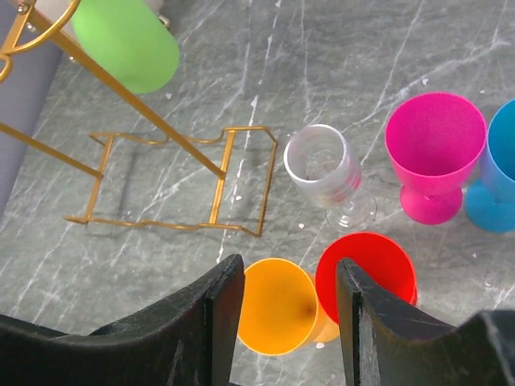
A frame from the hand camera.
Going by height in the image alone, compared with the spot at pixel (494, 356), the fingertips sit higher.
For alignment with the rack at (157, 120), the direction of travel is left.
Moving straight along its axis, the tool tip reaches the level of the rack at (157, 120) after 0.238 m.
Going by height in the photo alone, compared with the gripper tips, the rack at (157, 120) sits higher.
